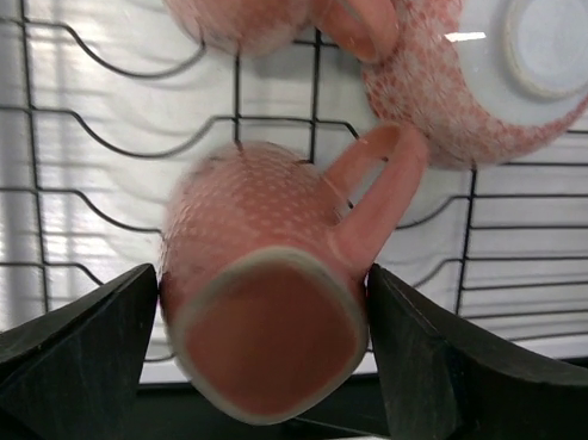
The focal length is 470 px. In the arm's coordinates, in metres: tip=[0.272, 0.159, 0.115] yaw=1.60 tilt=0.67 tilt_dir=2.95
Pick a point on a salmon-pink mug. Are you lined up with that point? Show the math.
Salmon-pink mug: at (265, 265)
Spot straight below the gripper: (259, 278)
Gap right in the image ≈ -0.003 m
Gap up in the image ≈ 0.014 m
Image right, in the arm's axes = (cos(yaw), sin(yaw)) = (cos(1.60), sin(1.60)) = (-0.029, 1.000)
Image up, in the arm's axes = (-sin(yaw), cos(yaw)) = (-1.000, -0.029)
Move = gap right × image right + gap up × image up = -0.003 × (-0.029, 1.000) + 0.014 × (-1.000, -0.029) = (-0.014, -0.003) m
New position = tip + move = (0.272, 0.159) + (-0.014, -0.003) = (0.258, 0.156) m
Distance to move = √((-0.014)² + (-0.003)²) = 0.014 m
Lined up (within 0.02 m)? 0.014 < 0.02, so yes
